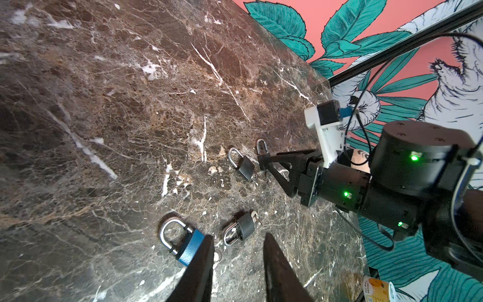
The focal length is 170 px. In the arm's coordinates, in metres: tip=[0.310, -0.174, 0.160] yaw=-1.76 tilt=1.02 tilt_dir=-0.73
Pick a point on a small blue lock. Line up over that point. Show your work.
Small blue lock: pixel (192, 242)
Where the gripper would land: (154, 227)
Offset right in the picture ≈ 0.042 m
Offset up in the picture ≈ -0.017 m
Picture right, in the arm's axes = (cos(yaw), sin(yaw)) = (cos(-1.76), sin(-1.76)) = (-0.188, -0.982)
Picture up, in the arm's axes = (-sin(yaw), cos(yaw)) = (0.982, -0.188)
Move = offset right * picture right + offset up * picture up = 0.042 * (-0.188, -0.982) + (-0.017) * (0.982, -0.188) = (-0.025, -0.038) m
New position = tip + move = (0.310, -0.174) + (-0.025, -0.038) = (0.285, -0.212) m
Length of the move = sqrt((-0.025)^2 + (-0.038)^2) = 0.045 m
Already lined up (within 0.02 m)? 0.045 >= 0.02, so no
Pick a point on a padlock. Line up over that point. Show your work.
Padlock: pixel (245, 167)
Where the gripper would land: (154, 227)
Offset right in the picture ≈ 0.132 m
Offset up in the picture ≈ 0.084 m
Picture right, in the arm's axes = (cos(yaw), sin(yaw)) = (cos(-1.76), sin(-1.76)) = (-0.188, -0.982)
Picture up, in the arm's axes = (-sin(yaw), cos(yaw)) = (0.982, -0.188)
Move = offset right * picture right + offset up * picture up = 0.132 * (-0.188, -0.982) + 0.084 * (0.982, -0.188) = (0.058, -0.145) m
New position = tip + move = (0.310, -0.174) + (0.058, -0.145) = (0.368, -0.319) m
Length of the move = sqrt(0.058^2 + (-0.145)^2) = 0.156 m
Already lined up (within 0.02 m)? 0.156 >= 0.02, so no
